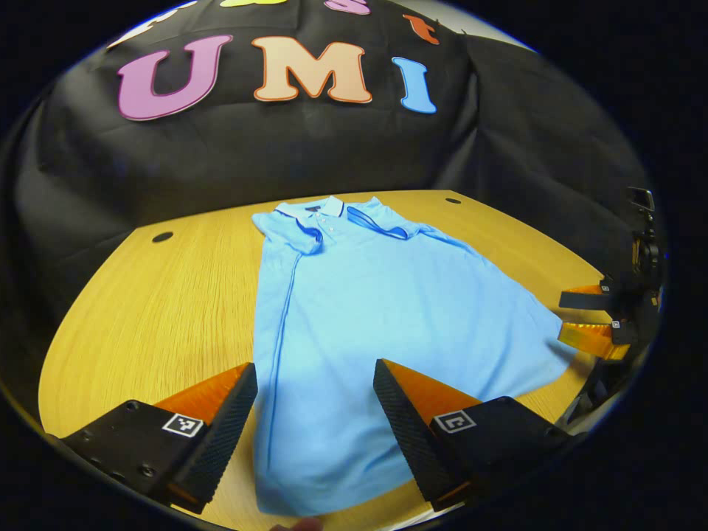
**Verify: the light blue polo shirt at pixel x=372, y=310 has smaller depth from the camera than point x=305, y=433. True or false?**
False.

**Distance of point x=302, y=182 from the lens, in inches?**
Around 25 inches.

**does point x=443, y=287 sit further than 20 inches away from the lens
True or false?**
False.

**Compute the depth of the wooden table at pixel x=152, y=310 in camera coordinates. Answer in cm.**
Around 22 centimetres.

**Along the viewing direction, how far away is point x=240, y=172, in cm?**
Around 53 centimetres.

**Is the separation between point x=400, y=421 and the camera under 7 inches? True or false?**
True.

